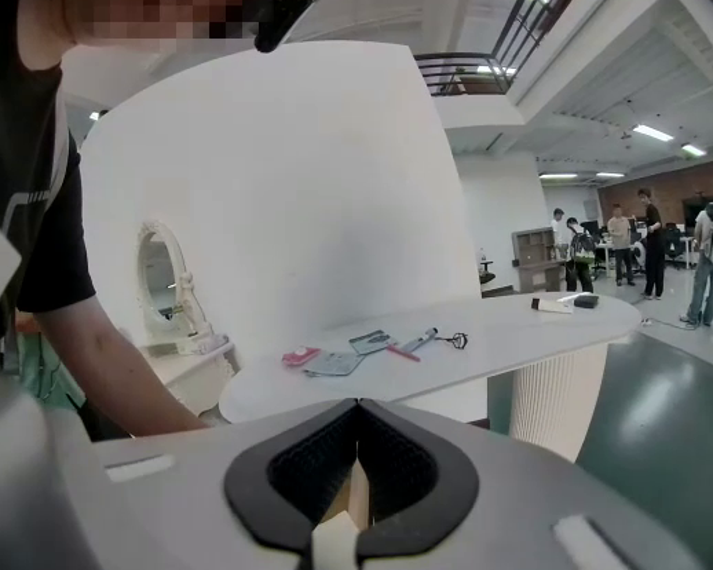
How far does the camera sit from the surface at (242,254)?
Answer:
92.6 centimeters
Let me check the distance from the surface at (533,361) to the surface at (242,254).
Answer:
110.9 centimeters
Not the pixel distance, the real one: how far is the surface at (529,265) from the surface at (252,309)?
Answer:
408.2 centimeters
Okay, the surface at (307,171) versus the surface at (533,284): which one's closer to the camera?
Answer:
the surface at (307,171)
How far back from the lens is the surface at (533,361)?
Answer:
29.6 centimeters
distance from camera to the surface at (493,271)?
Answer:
317.3 centimeters
